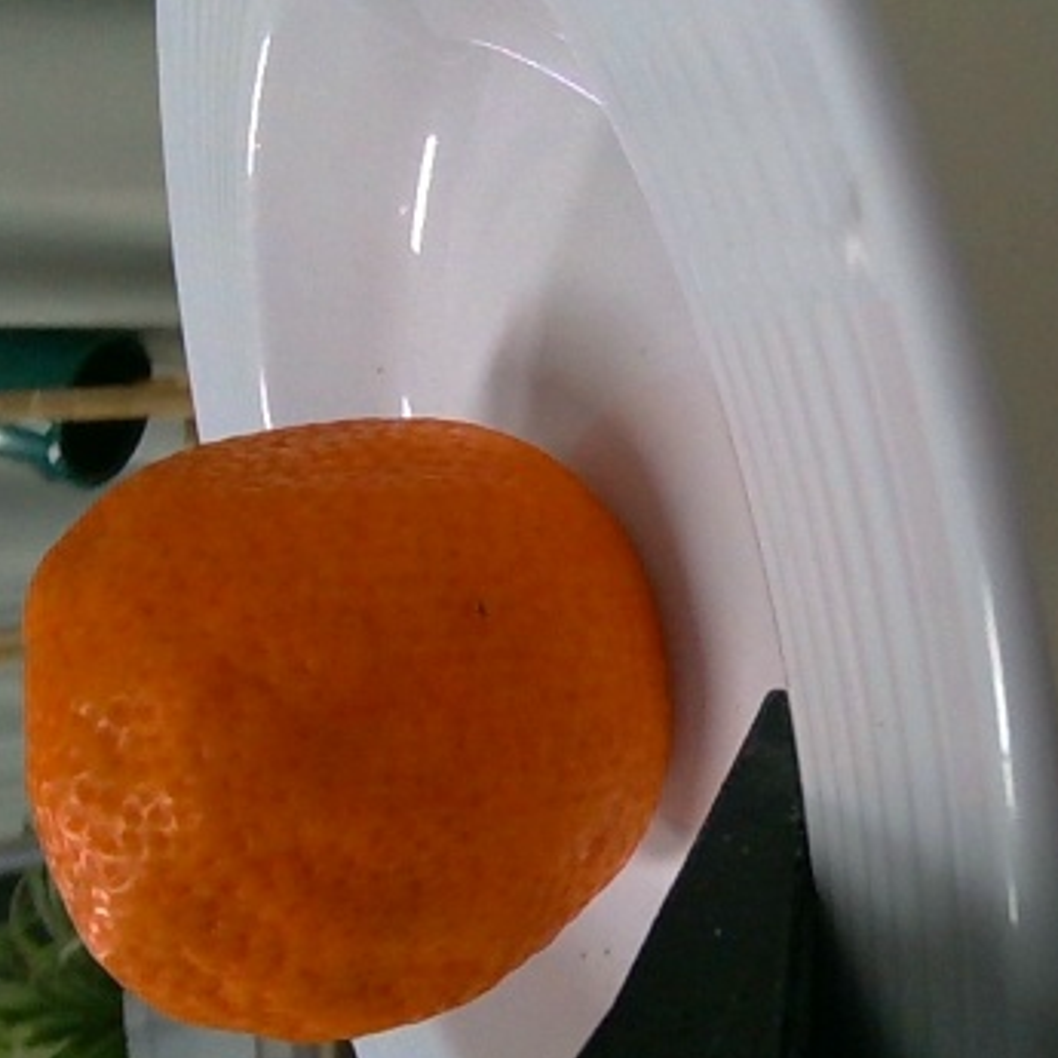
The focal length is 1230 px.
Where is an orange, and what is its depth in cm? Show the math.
Pixel: (348, 697)
Opposite edges: (30, 774), (668, 683)
Size in pixels = sqrt((668 - 30)^2 + (774 - 683)^2) = 644 px
Physical size: about 6.8 cm
Distance from the camera = focal length * physical size / size in pixels = 1230 * 6.8 / 644 = 13.0 cm
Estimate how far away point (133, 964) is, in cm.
11.8
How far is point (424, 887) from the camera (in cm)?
12.2
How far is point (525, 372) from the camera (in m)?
0.170
